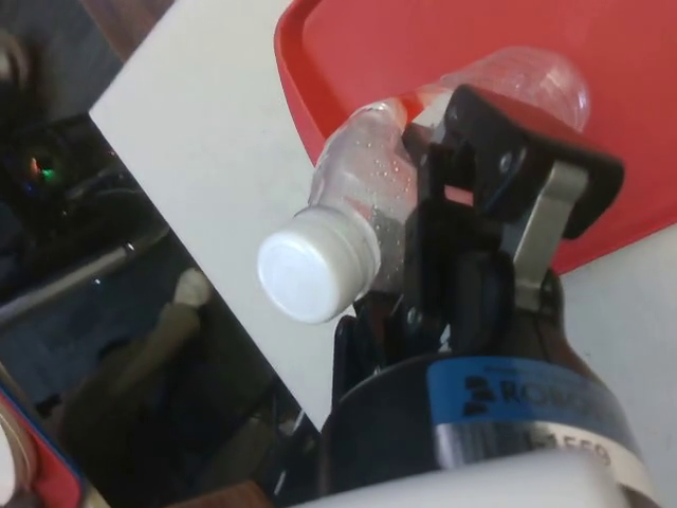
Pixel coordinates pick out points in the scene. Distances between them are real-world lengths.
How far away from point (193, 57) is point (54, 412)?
4.176 feet

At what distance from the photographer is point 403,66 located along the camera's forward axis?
1.454 ft

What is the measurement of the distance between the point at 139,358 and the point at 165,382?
43.6 centimetres

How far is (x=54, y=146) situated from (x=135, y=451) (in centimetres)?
90.3

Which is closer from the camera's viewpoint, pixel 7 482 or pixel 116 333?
pixel 7 482

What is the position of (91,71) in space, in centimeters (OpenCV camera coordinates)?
(-64.3, -50.2, 168.0)

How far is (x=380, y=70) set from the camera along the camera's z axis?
45.3 cm

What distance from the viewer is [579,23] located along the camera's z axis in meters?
0.38

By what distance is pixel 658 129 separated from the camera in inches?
15.13

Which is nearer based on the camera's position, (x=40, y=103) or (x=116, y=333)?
(x=40, y=103)

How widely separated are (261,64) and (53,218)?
39.93 inches

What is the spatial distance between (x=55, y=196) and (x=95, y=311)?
84.9cm

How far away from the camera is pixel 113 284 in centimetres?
203.0

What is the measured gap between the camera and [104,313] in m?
2.12

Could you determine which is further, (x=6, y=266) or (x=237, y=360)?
(x=237, y=360)

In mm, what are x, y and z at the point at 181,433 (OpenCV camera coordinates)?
(-526, 557, 2145)

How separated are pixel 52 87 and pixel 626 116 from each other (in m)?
1.73

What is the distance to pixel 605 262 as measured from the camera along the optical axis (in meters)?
0.44

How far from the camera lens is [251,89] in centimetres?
51.3

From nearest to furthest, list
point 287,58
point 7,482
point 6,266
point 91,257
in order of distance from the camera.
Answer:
point 287,58 < point 7,482 < point 6,266 < point 91,257

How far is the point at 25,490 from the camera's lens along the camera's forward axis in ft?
3.55

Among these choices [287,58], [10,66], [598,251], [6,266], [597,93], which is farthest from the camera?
[10,66]

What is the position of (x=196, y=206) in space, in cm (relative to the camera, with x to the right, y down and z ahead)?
(-13.3, -5.4, 59.6)
